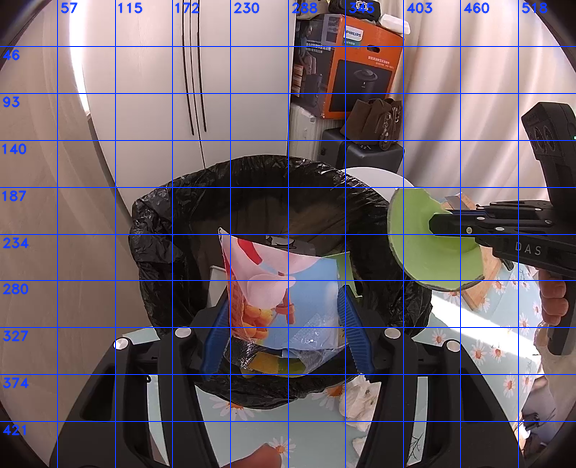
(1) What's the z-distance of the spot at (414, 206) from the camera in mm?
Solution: Maybe 165 mm.
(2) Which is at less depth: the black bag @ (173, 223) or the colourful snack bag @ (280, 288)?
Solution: The colourful snack bag is closer.
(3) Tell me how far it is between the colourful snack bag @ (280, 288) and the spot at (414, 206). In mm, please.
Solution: Roughly 129 mm in a straight line.
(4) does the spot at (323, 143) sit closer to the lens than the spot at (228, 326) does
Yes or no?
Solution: No.
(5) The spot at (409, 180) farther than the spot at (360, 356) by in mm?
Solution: 995 mm.
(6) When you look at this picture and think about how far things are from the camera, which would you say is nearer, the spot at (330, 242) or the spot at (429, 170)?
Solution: It's the spot at (330, 242).
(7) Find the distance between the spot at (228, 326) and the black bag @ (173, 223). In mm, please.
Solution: I'd say 124 mm.
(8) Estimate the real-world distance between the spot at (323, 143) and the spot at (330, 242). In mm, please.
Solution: Around 904 mm.
